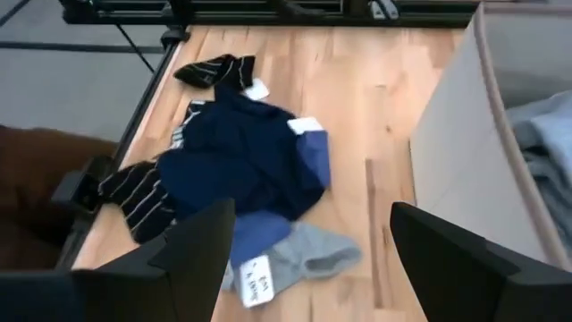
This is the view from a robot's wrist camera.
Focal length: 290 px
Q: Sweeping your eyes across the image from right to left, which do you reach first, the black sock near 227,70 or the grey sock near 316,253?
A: the grey sock
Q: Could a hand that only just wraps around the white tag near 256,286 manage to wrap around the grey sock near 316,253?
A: no
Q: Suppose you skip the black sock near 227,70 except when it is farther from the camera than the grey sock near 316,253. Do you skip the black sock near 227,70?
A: no
